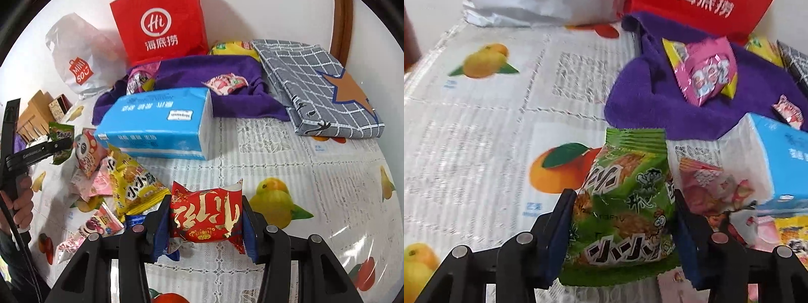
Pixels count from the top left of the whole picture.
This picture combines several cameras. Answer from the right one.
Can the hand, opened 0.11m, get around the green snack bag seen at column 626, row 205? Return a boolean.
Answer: true
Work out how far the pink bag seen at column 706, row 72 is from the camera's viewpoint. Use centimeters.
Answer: 24cm
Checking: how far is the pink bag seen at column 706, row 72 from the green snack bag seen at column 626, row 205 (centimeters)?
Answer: 20cm
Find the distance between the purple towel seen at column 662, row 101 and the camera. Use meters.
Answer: 0.20m
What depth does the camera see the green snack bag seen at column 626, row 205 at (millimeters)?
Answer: 91mm
